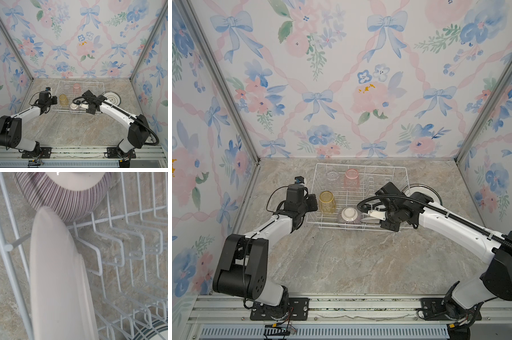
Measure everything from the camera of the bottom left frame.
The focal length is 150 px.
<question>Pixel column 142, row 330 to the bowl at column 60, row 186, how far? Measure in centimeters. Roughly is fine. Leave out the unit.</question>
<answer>26</answer>
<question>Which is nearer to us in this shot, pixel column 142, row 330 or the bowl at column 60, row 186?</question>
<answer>bowl at column 60, row 186</answer>
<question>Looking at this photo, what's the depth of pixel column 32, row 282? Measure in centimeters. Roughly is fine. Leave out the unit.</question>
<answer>6</answer>
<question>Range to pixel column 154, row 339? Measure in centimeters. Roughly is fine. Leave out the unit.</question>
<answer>27</answer>
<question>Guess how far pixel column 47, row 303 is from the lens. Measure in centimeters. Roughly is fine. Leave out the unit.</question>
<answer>6</answer>
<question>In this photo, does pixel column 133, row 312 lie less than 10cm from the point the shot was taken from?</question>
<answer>no</answer>
